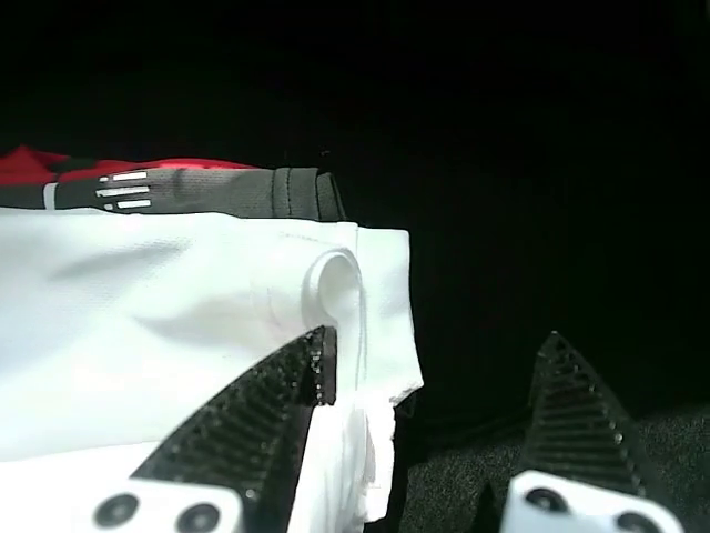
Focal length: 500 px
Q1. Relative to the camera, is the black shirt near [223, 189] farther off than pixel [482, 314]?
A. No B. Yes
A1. A.

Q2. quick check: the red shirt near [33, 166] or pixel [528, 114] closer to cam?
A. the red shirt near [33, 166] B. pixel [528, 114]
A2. A.

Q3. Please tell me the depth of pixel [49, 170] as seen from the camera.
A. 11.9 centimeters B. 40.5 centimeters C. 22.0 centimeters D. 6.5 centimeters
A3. C.

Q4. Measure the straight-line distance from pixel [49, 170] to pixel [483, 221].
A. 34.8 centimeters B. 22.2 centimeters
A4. B.

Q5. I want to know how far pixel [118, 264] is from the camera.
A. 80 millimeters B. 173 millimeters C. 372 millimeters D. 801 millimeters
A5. B.

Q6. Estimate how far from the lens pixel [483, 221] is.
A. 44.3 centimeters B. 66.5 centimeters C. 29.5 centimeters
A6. C.

